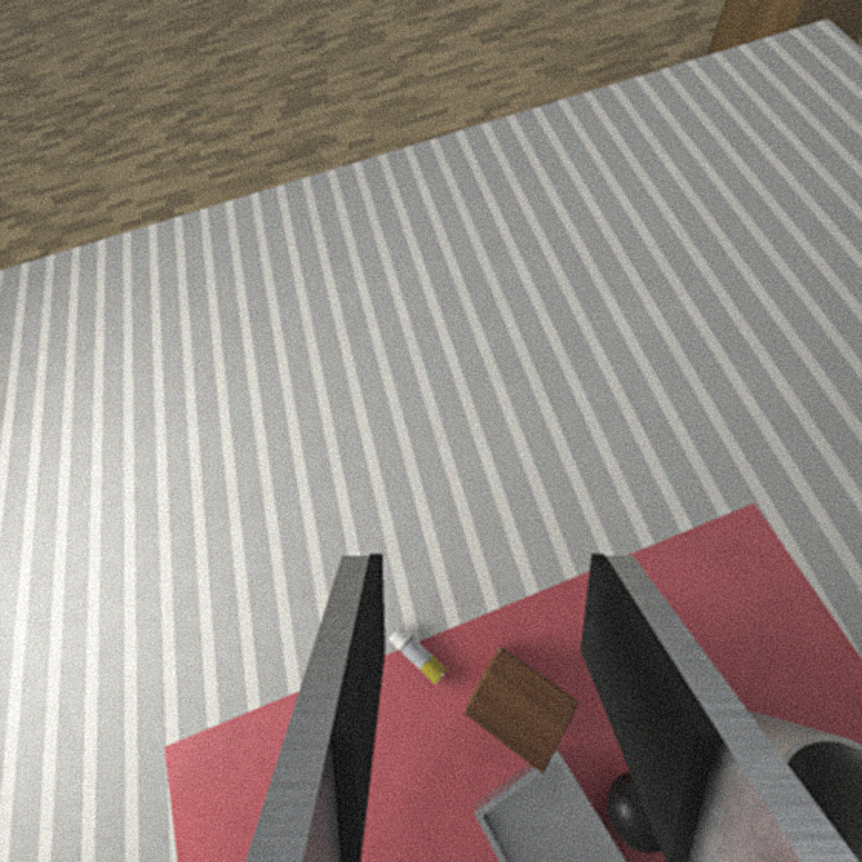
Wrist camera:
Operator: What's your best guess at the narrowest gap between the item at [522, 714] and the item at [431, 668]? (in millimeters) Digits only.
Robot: 25
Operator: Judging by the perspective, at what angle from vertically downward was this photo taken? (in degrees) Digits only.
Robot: 24
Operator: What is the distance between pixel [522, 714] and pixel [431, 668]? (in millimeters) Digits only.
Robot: 111
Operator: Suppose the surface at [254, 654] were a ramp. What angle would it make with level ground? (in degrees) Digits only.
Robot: 0
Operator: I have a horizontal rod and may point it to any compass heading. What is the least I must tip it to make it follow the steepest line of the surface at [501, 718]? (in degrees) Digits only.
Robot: 0
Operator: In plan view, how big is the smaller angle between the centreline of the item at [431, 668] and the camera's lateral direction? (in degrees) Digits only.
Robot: 41
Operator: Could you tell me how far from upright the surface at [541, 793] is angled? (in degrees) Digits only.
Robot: 90
